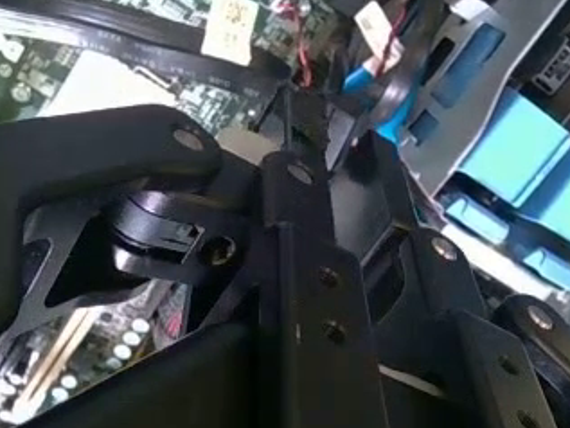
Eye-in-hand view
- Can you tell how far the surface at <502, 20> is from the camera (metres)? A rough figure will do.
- 0.22 m
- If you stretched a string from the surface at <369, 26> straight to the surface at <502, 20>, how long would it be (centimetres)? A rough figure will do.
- 6 cm
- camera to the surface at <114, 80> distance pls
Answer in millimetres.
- 304 mm
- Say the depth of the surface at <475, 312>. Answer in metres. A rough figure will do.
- 0.11 m
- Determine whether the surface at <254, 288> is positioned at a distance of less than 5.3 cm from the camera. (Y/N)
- N
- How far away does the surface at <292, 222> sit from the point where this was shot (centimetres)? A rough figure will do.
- 10 cm
